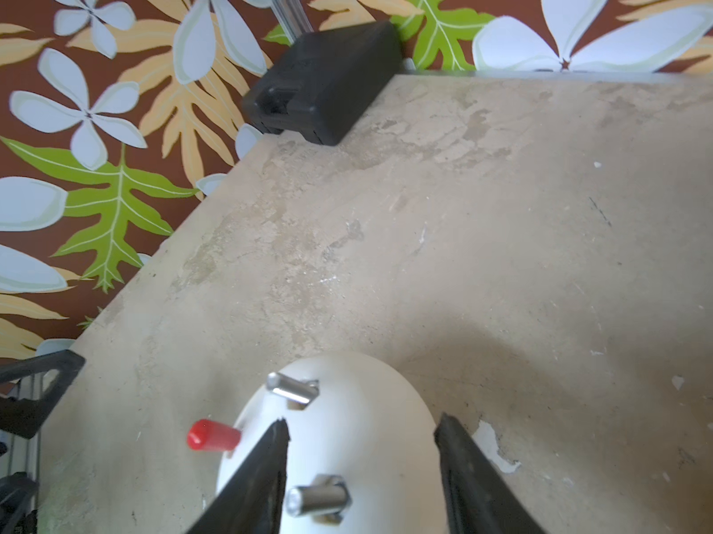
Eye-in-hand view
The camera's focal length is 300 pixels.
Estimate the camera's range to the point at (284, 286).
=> 345 millimeters or so.
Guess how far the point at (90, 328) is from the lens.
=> The camera is 507 millimeters from the point at (90, 328).
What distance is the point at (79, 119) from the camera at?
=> 451 millimeters from the camera.
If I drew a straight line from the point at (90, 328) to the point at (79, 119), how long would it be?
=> roughly 306 millimeters
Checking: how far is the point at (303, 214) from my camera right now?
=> I'd estimate 396 millimeters.
